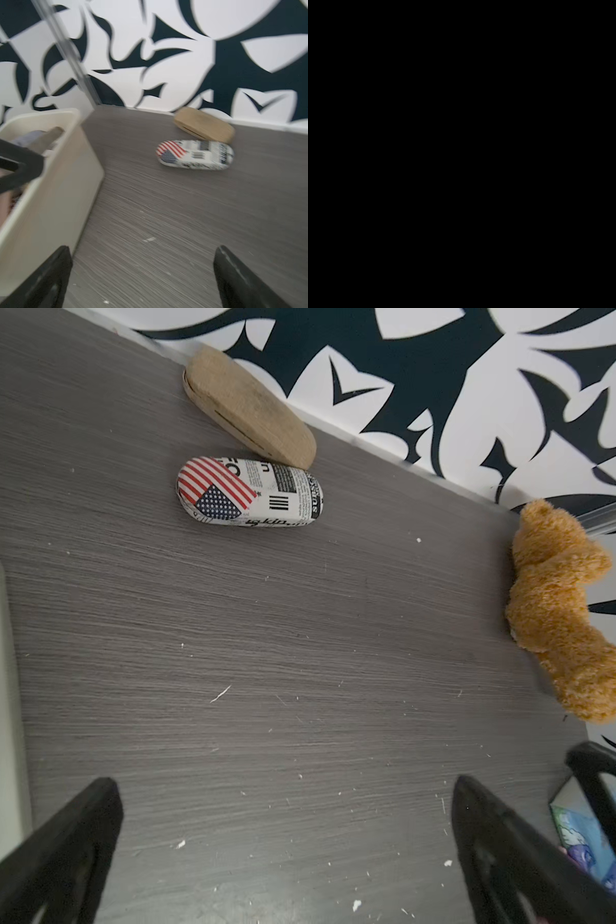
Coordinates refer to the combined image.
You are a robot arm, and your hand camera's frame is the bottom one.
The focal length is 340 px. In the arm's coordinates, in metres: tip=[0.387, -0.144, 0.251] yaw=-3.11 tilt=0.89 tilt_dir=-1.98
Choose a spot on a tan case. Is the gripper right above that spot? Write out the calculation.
Tan case: pixel (247, 409)
Going straight down, the gripper lands at: (150, 748)
Offset right in the image ≈ 0.059 m
Offset up in the image ≈ 0.317 m
Image right, in the arm's axes = (cos(yaw), sin(yaw)) = (cos(-3.11), sin(-3.11)) = (-1.000, -0.032)
Image up, in the arm's axes = (-sin(yaw), cos(yaw)) = (0.032, -1.000)
Move = offset right × image right + offset up × image up = 0.059 × (-1.000, -0.032) + 0.317 × (0.032, -1.000) = (-0.049, -0.319) m
Goal = tip + move = (0.387, -0.144) + (-0.049, -0.319) = (0.338, -0.463) m
Distance to move = √((-0.049)² + (-0.319)²) = 0.323 m
Lined up (within 0.02 m)? 0.323 ≥ 0.02, so no
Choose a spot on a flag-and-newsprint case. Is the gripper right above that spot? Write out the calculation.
Flag-and-newsprint case: pixel (251, 493)
Going straight down, the gripper lands at: (150, 748)
Offset right in the image ≈ 0.064 m
Offset up in the image ≈ 0.222 m
Image right, in the arm's axes = (cos(yaw), sin(yaw)) = (cos(-3.11), sin(-3.11)) = (-1.000, -0.032)
Image up, in the arm's axes = (-sin(yaw), cos(yaw)) = (0.032, -1.000)
Move = offset right × image right + offset up × image up = 0.064 × (-1.000, -0.032) + 0.222 × (0.032, -1.000) = (-0.057, -0.224) m
Goal = tip + move = (0.387, -0.144) + (-0.057, -0.224) = (0.330, -0.368) m
Distance to move = √((-0.057)² + (-0.224)²) = 0.231 m
Lined up (within 0.02 m)? 0.231 ≥ 0.02, so no
